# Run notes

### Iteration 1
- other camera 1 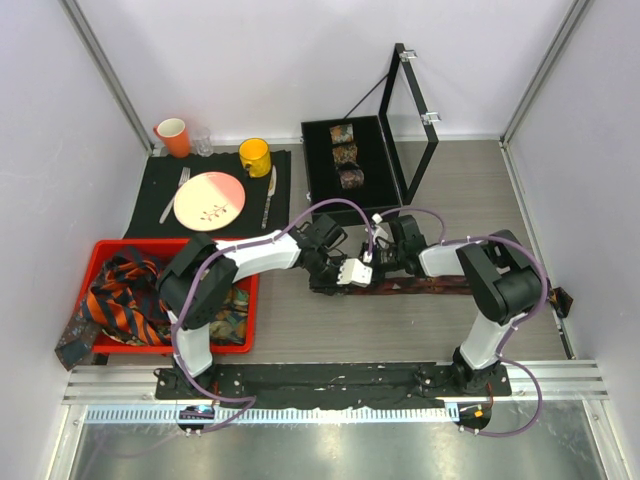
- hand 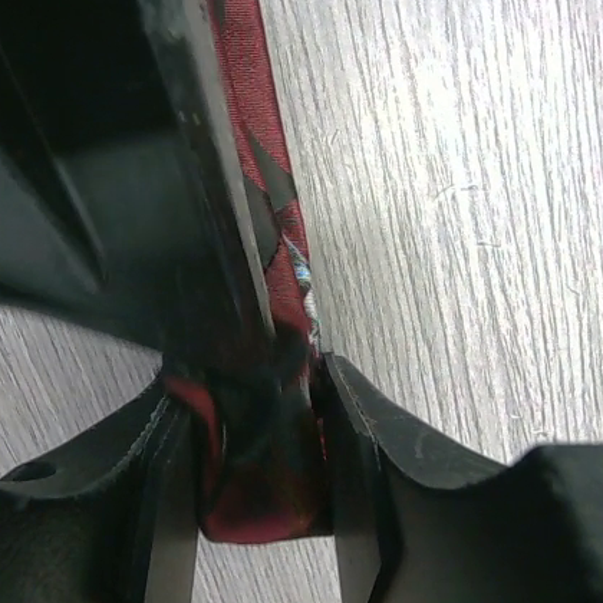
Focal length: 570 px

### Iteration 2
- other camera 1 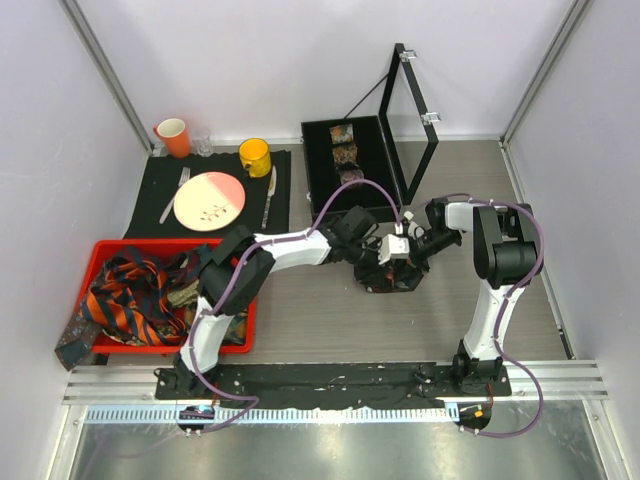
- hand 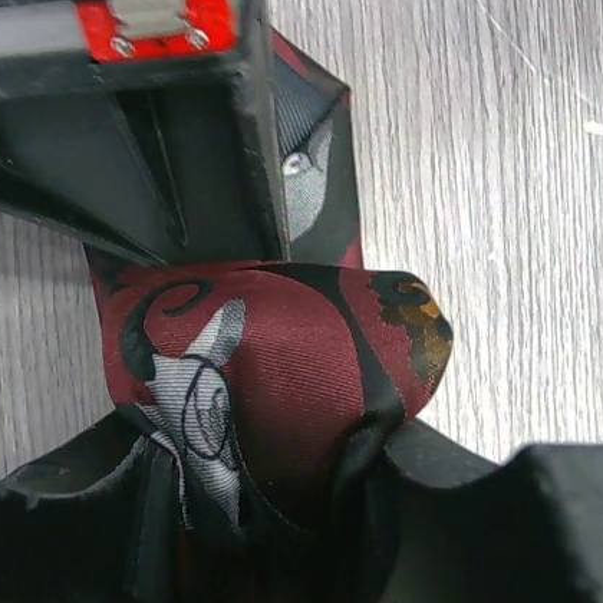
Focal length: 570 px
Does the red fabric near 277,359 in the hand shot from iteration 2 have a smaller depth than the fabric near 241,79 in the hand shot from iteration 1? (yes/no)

Yes.

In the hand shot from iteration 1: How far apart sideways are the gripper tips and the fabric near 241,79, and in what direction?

0.5 cm left.

